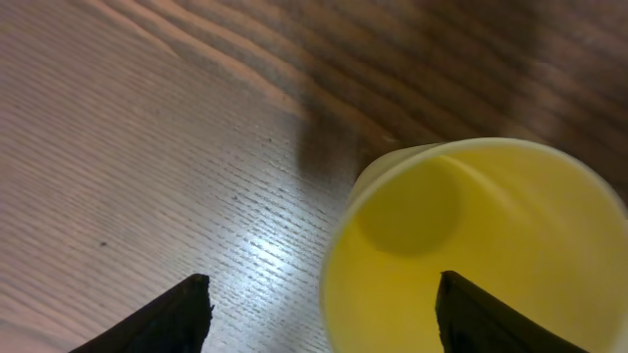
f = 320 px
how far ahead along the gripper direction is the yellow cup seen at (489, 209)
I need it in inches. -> 2.0 inches
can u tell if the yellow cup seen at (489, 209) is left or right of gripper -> Right
